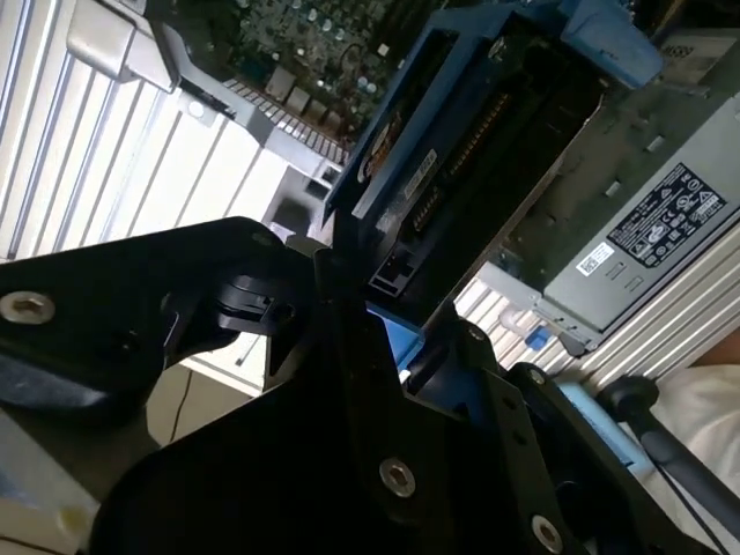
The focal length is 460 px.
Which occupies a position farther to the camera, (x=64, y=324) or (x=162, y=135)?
(x=162, y=135)

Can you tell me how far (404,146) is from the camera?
144 mm

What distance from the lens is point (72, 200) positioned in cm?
47.8

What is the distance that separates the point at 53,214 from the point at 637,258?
557 mm

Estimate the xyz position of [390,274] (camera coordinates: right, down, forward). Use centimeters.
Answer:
(0.6, -0.1, 12.7)

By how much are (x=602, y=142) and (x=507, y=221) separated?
0.982 ft

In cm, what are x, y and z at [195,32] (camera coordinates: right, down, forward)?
(-11.8, -16.6, 30.8)

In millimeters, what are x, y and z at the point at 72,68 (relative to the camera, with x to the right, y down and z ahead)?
(-272, -191, 414)

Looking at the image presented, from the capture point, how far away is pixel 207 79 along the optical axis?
0.275 m

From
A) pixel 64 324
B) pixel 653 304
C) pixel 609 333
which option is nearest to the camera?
pixel 64 324

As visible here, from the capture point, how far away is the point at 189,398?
0.603 m

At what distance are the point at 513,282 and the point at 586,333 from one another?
0.260ft

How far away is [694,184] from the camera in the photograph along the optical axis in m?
0.298

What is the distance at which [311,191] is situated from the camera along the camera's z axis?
43.7 cm

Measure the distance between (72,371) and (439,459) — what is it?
58 mm

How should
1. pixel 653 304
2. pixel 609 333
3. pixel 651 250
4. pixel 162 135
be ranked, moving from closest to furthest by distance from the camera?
pixel 651 250 < pixel 609 333 < pixel 162 135 < pixel 653 304

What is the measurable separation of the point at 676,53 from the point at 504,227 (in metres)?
0.326

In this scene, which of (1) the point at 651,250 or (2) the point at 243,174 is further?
(2) the point at 243,174

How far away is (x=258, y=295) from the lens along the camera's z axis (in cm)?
10.3

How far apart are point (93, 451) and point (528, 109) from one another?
0.110 m

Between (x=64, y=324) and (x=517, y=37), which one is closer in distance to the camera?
(x=64, y=324)

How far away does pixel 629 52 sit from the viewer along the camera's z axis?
10.2 cm

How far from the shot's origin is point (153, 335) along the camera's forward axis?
2.86 inches
